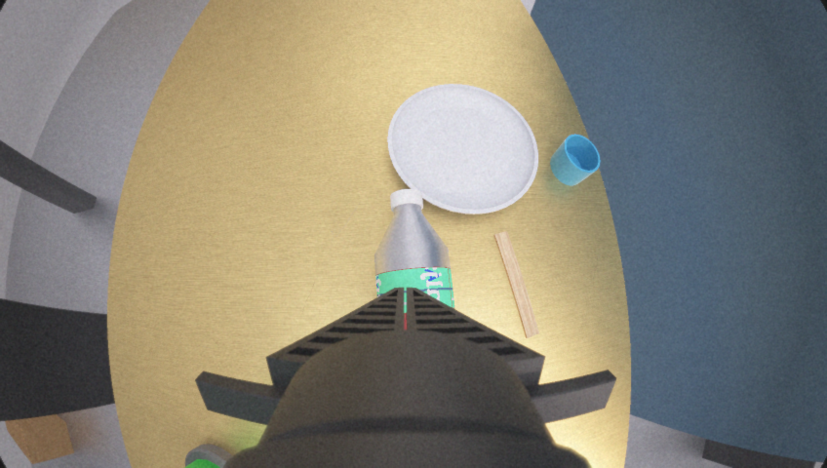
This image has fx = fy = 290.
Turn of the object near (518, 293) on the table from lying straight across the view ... 74 deg
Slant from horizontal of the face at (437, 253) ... 37 deg
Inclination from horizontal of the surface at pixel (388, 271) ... 39 deg
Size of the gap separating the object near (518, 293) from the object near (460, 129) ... 2.4 cm
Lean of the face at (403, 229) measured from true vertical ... 57 deg
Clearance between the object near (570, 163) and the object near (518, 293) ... 10.3 cm
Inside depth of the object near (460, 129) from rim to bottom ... 1.7 cm
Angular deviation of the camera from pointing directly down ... 15 deg
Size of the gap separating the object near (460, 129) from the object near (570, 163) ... 2.6 cm
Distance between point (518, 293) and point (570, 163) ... 15.6 cm
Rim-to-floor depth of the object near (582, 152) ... 3.7 cm
